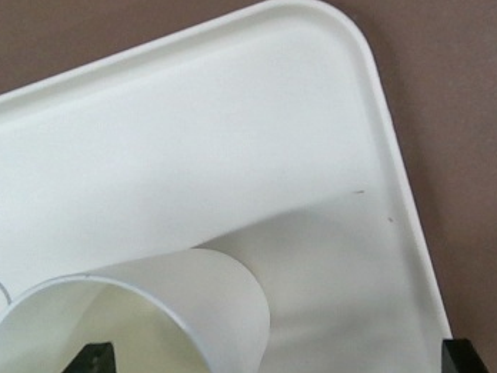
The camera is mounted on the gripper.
wrist view, fingers at the tray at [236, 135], up or down? up
Please find the distance between the cup and the gripper's fingertips. Give it in cm. A rough figure will do. Number only. 3
My fingers vs the tray: how far apart, left to right? Give it in cm. A rough figure will do. Number only. Use signs: + is right. -2
Is the tray beyond where the jaws end up after a 4 cm advance along their pointing direction? Yes
